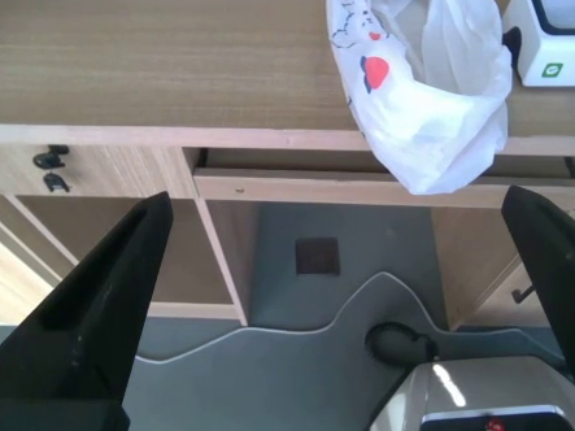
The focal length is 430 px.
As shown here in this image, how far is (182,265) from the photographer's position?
102.2cm

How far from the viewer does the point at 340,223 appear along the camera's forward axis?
1.201m

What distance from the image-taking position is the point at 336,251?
1.159 m

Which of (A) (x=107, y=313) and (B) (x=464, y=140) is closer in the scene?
(A) (x=107, y=313)

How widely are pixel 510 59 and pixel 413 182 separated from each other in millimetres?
224

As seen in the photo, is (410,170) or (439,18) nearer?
(410,170)

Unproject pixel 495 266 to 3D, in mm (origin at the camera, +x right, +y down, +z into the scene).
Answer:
(393, 98, 789)

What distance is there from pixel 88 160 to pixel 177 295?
0.532 metres

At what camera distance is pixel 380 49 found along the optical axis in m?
0.350

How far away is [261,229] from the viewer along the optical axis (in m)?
1.192

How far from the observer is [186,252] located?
1.037 meters

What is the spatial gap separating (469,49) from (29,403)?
0.506 m

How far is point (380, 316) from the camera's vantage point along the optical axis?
1069mm

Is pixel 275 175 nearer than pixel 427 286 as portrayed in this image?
Yes

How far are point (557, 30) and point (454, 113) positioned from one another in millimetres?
210

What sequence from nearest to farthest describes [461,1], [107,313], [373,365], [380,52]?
[107,313]
[380,52]
[461,1]
[373,365]

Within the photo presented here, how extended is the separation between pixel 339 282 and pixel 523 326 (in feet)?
1.549

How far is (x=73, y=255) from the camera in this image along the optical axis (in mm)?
805

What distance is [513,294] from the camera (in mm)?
839

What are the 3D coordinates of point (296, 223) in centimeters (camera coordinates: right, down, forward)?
(2.7, 2.7, 120.1)

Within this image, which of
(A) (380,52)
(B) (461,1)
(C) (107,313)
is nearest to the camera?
(C) (107,313)

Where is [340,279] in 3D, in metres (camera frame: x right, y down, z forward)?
(0.142, 0.173, 1.118)

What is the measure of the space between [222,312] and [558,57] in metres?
0.824
